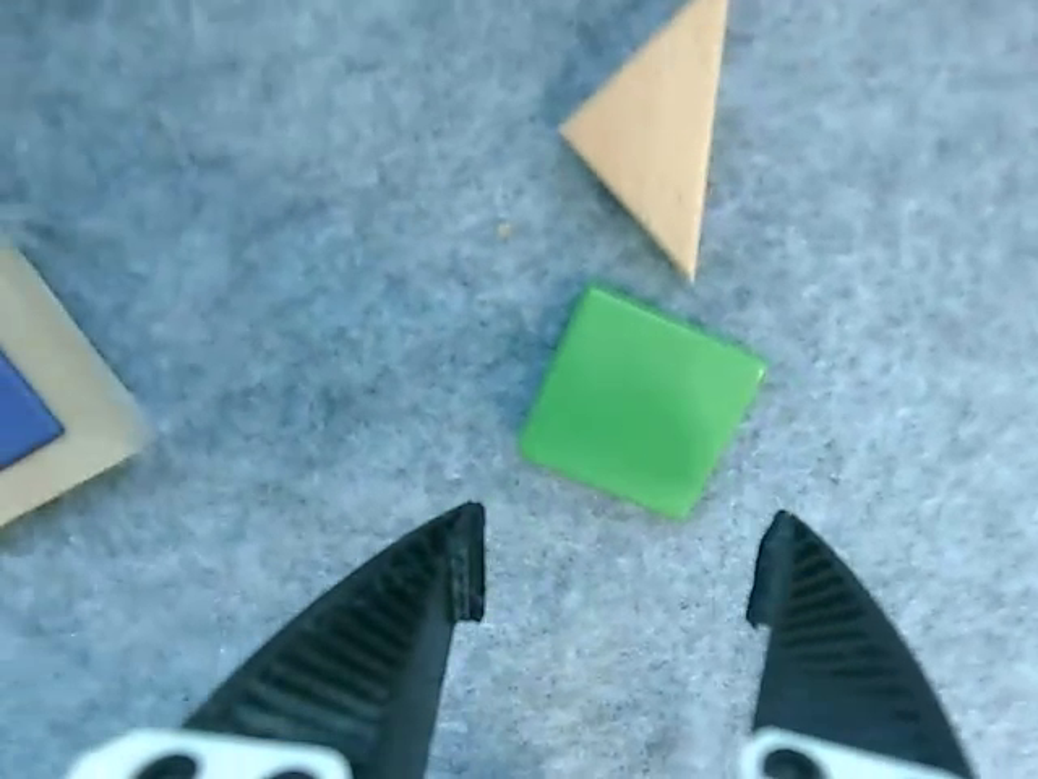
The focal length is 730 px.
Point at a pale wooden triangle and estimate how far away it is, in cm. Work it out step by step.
Pixel: (657, 129)
Edges: (564, 122), (710, 140)
Span in pixels = sqrt((710 - 564)^2 + (140 - 122)^2) = 147 px
True span: about 2.3 cm
Depth = focal length * true span / span in pixels = 730 * 2.3 / 147 = 11.4 cm
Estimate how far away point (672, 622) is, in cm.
15.7
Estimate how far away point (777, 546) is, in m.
0.110
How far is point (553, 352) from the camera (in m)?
0.138
